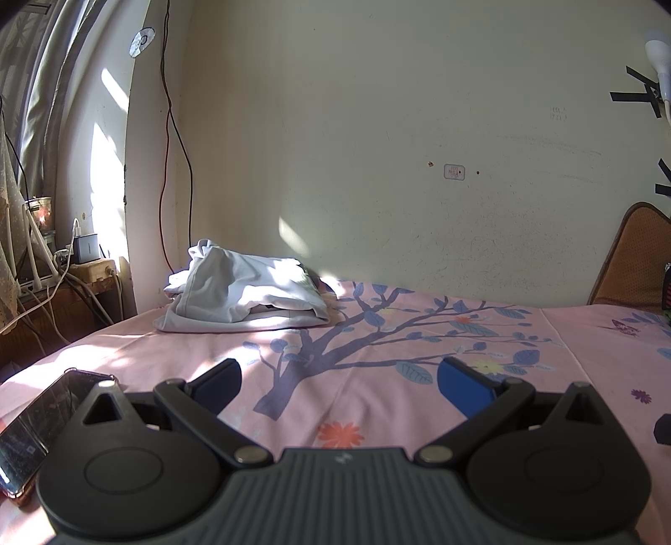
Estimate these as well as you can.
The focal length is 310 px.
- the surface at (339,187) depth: 515 mm
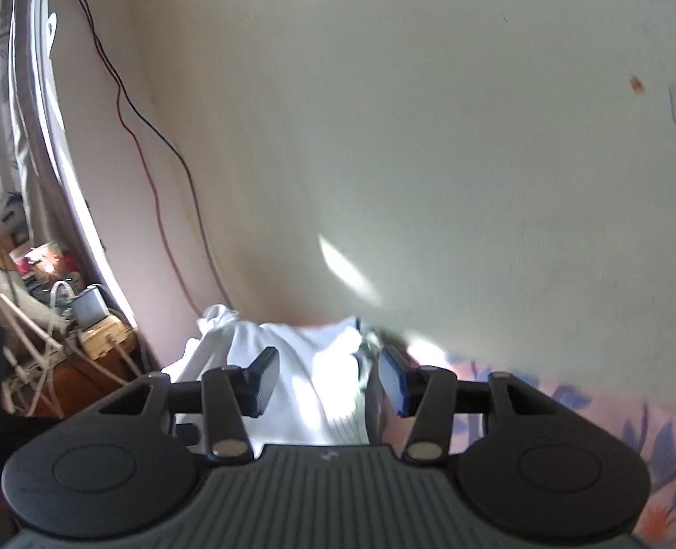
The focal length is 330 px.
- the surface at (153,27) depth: 334 mm
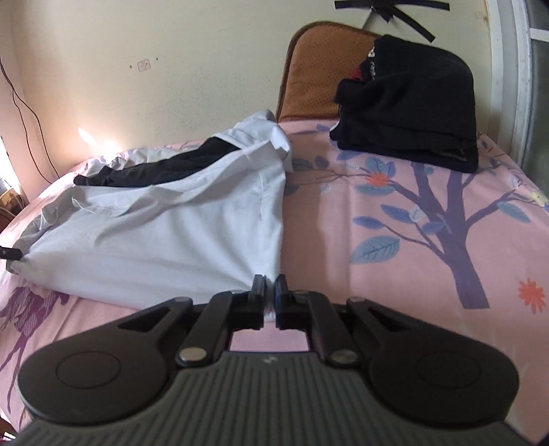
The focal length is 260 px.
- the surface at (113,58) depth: 446 mm
